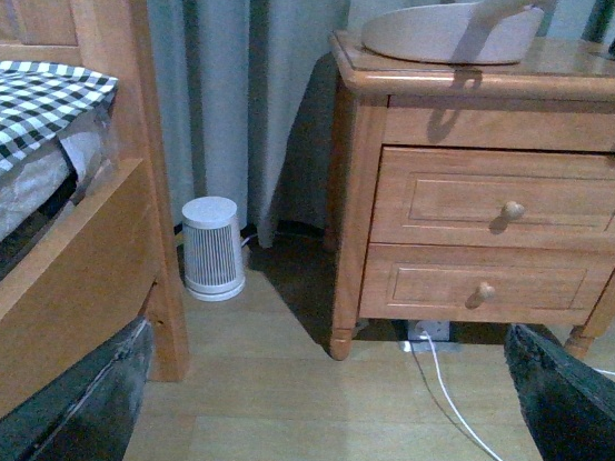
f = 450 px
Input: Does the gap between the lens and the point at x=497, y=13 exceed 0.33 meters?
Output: yep
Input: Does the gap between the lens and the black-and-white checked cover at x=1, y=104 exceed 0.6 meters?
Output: nope
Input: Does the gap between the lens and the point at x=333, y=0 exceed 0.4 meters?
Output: yep
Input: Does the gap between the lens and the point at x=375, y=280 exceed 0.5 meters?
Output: yep
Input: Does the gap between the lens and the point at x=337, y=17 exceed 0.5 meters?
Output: yep
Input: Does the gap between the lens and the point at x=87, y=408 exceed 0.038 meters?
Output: yep
